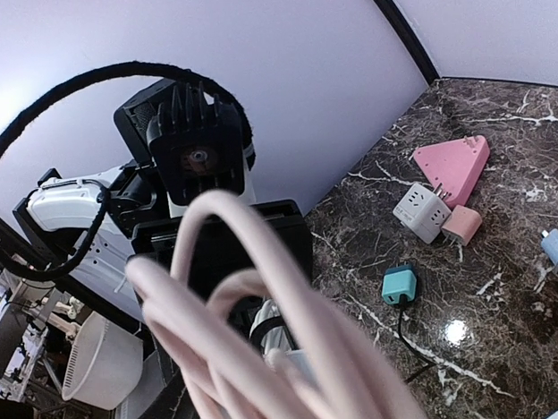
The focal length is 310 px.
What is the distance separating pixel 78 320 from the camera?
3.362 ft

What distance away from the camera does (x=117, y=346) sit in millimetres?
644

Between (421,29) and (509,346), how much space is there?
690mm

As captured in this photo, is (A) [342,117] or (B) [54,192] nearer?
(B) [54,192]

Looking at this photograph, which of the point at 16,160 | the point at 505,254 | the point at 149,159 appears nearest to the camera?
the point at 149,159

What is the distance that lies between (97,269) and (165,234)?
0.314 m

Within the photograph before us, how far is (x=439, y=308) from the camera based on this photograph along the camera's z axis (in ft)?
1.074

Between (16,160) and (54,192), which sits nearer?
(54,192)

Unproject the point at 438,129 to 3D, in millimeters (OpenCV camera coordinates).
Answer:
(318, -159, 540)

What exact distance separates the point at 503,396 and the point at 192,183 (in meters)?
0.332

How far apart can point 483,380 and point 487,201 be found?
244 millimetres

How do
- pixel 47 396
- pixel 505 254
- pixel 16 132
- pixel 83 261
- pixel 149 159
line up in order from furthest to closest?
pixel 47 396, pixel 83 261, pixel 505 254, pixel 149 159, pixel 16 132

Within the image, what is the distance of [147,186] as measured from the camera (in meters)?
0.254

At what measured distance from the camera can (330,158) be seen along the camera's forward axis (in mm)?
697

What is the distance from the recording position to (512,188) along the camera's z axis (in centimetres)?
34.4

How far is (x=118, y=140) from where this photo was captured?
0.549m

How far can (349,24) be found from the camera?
0.611 m

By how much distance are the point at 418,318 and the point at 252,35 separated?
0.588 m

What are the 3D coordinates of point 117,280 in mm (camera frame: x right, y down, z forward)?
(-243, 107, 410)

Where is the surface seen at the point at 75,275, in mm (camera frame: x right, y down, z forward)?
(-486, 157, 610)

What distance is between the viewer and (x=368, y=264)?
45.8cm

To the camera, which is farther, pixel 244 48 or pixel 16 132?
pixel 244 48

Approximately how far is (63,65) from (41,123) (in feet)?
0.418
